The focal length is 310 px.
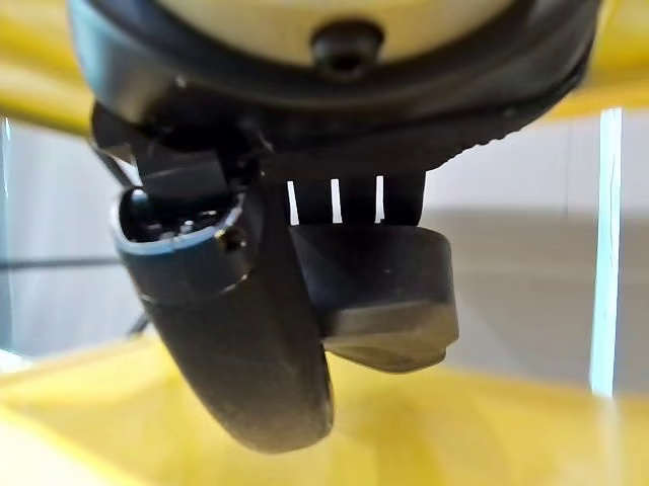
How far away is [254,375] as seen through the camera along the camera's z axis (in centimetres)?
6.9

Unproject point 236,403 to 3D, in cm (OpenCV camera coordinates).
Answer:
(-2.1, 3.6, 7.4)

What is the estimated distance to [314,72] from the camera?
0.046 meters

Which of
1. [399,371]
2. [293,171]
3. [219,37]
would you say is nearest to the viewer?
[219,37]

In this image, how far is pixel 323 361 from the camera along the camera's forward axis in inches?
3.25

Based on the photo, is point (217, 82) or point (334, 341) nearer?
point (217, 82)

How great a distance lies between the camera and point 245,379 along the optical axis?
0.226 ft

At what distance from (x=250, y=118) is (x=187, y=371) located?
55 millimetres

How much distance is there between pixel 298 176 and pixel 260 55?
2.6cm

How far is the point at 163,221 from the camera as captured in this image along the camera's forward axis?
58 millimetres

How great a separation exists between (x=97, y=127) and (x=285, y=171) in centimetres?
3.5

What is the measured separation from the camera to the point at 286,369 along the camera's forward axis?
0.228ft

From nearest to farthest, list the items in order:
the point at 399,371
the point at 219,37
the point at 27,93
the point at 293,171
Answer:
the point at 219,37, the point at 293,171, the point at 399,371, the point at 27,93

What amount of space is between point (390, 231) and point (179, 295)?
77mm

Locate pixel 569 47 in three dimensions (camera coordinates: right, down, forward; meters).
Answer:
(0.038, -0.032, 0.047)

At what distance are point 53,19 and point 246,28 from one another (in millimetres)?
190

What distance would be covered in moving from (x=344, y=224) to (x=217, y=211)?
7.4 centimetres

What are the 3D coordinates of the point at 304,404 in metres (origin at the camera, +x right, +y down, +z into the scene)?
(-0.005, 0.039, 0.080)

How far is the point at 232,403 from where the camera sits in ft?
0.241

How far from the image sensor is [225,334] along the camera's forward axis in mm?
61

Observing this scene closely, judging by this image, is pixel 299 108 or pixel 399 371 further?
pixel 399 371

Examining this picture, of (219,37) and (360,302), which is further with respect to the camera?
(360,302)

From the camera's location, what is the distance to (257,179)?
0.188 feet
